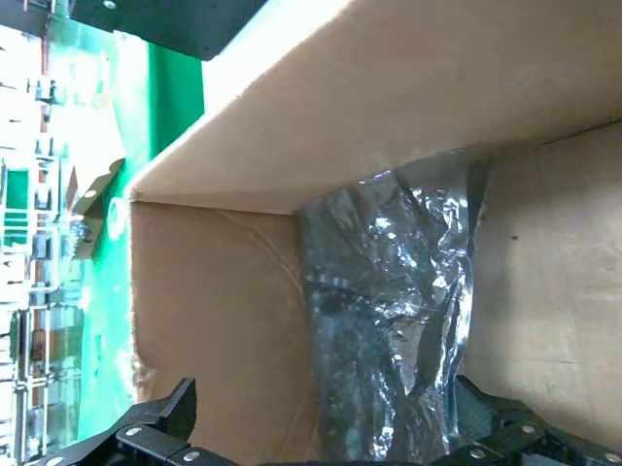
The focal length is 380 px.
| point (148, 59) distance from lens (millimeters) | 783 |
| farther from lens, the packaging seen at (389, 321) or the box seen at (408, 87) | packaging |
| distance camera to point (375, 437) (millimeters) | 273 |
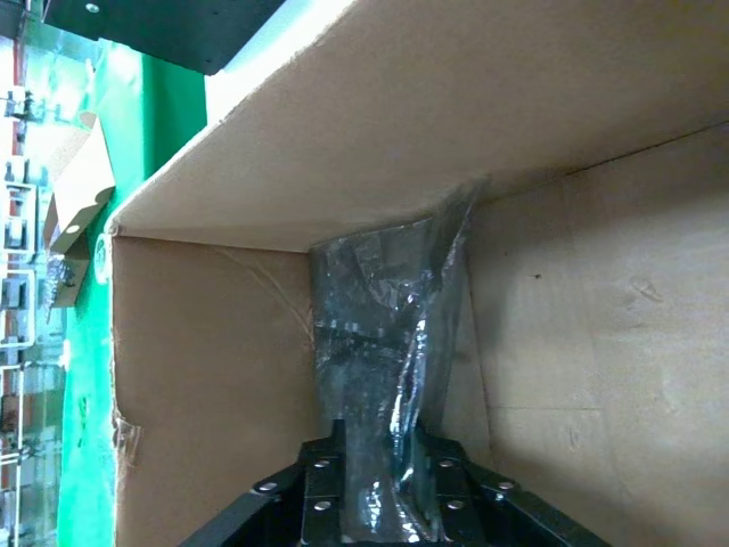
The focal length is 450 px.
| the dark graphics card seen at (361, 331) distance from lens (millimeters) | 289 |
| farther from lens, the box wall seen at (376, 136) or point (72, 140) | point (72, 140) |
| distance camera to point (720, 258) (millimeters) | 180 |
